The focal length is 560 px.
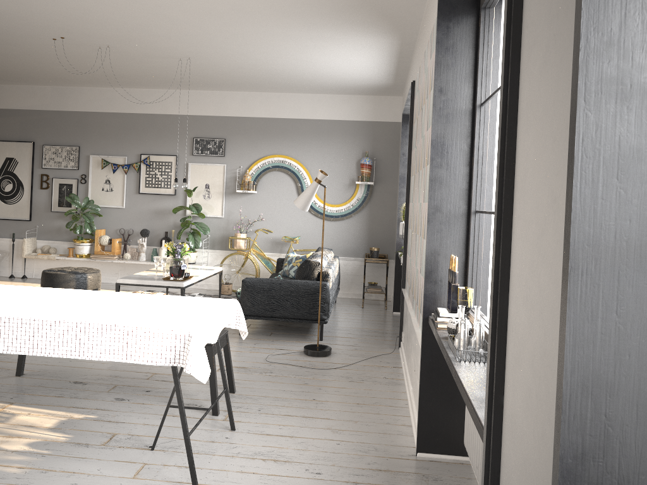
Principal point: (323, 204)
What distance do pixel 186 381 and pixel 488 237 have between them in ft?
8.29

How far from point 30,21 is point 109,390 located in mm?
3600

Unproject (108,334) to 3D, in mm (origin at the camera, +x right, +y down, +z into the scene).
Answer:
(-1024, 620, 2661)

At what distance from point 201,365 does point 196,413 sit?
120 cm

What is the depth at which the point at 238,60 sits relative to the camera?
21.4 ft

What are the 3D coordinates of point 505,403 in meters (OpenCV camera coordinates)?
(0.44, 0.48, 1.34)

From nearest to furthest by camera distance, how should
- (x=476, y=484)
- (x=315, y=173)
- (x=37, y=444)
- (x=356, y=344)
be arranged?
(x=476, y=484) < (x=37, y=444) < (x=356, y=344) < (x=315, y=173)

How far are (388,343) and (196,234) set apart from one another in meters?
3.71

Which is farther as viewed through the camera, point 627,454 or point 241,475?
point 241,475

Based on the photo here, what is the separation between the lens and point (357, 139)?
8258mm

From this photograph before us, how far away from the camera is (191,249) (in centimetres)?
818

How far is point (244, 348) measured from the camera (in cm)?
522

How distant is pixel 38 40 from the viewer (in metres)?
6.04

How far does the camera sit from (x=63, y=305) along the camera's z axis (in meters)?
3.03

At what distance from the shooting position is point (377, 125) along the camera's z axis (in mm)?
8232

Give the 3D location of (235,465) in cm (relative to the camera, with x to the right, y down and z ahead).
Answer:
(-46, 138, 294)

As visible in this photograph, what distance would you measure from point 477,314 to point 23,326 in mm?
2139

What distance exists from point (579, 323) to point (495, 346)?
549 mm

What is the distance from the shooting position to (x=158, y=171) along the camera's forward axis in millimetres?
8515

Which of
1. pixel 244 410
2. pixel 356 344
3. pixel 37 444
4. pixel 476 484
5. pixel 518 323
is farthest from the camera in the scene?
pixel 356 344

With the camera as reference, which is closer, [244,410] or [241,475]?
[241,475]

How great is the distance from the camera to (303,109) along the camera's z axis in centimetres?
833

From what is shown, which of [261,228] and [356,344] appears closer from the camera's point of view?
[356,344]
